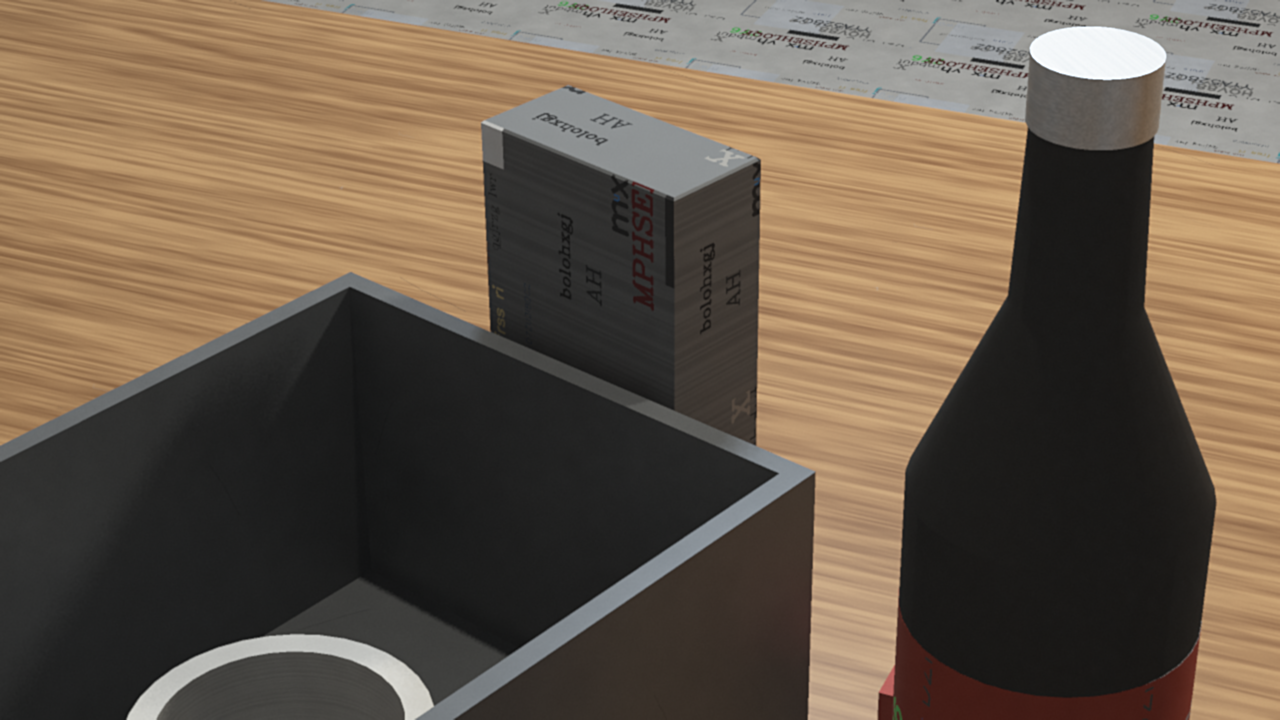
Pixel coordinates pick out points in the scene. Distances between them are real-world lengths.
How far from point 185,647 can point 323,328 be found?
11.7cm

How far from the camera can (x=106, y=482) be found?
2.589 feet

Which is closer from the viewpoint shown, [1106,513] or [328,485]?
[1106,513]

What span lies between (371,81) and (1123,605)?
78.1 centimetres

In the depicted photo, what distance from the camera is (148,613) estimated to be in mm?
823

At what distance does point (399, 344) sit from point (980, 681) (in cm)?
30.0

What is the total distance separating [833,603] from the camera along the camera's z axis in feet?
2.92

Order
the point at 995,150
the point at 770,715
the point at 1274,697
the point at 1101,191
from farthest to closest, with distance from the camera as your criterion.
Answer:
the point at 995,150 > the point at 1274,697 > the point at 770,715 > the point at 1101,191

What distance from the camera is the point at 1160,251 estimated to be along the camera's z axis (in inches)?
44.25

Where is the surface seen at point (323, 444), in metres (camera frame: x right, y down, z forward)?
(-0.110, 0.029, 0.863)

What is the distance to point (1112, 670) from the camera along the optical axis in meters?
0.60

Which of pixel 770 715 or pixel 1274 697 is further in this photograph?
pixel 1274 697

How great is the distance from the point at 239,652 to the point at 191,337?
12.01 inches

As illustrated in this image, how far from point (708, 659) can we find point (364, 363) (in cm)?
19.3

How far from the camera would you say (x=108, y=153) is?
48.19 inches

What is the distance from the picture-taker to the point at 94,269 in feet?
3.67

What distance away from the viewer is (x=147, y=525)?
2.656ft

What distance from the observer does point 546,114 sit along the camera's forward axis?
0.80 metres

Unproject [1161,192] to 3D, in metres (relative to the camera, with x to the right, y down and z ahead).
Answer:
(0.246, -0.079, 1.176)

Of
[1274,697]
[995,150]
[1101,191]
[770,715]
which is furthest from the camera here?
[995,150]

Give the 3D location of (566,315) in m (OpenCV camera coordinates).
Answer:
(-0.024, -0.014, 0.807)

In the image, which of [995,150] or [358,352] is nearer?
[358,352]

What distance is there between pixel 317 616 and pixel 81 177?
1.304ft
